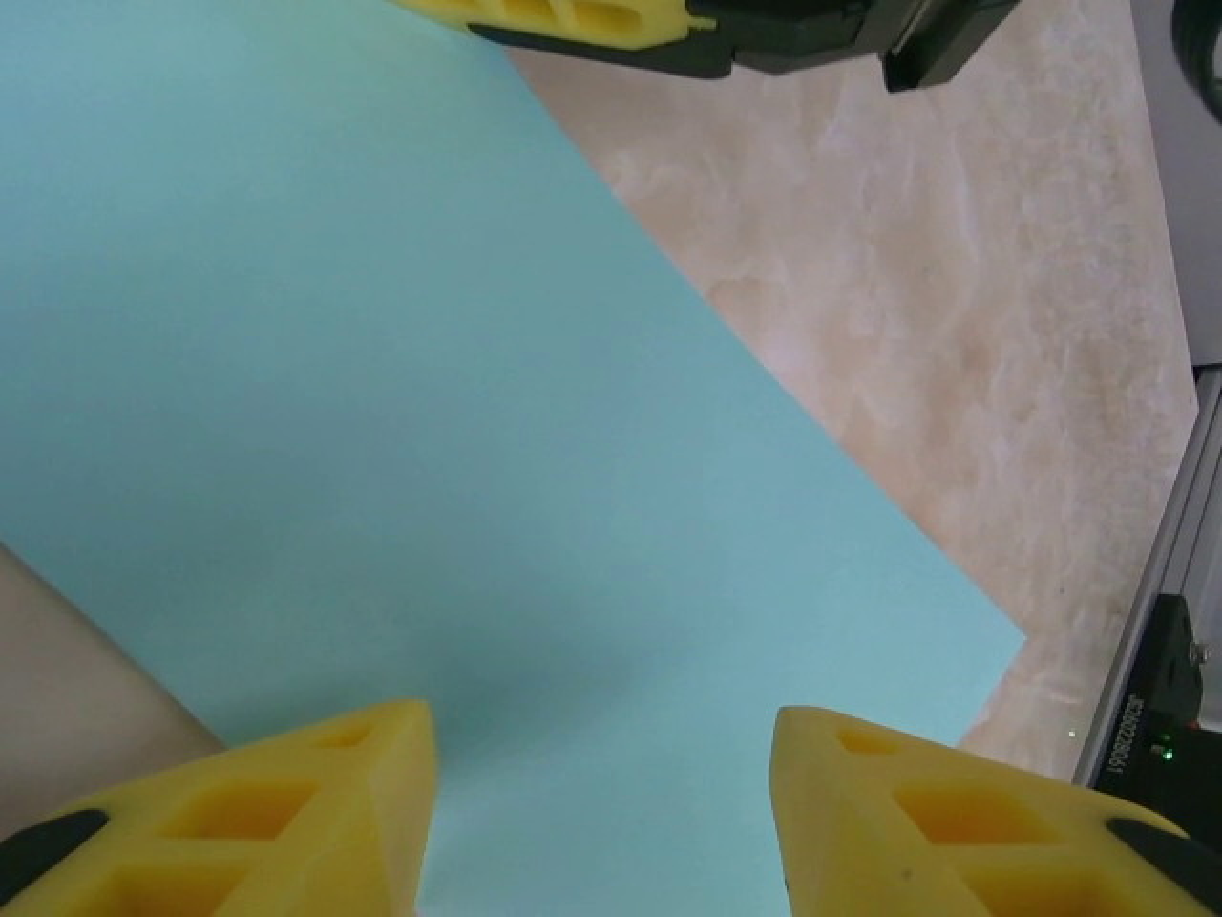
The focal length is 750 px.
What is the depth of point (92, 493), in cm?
8.3
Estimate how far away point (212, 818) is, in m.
0.070
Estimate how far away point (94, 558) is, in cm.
8.3
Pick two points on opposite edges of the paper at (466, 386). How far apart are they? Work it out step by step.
Physical size ≈ 10.3 cm
Opposite edges: (168, 686), (631, 222)
Size in the image = √((631 - 168)² + (686 - 222)²) = 655 px
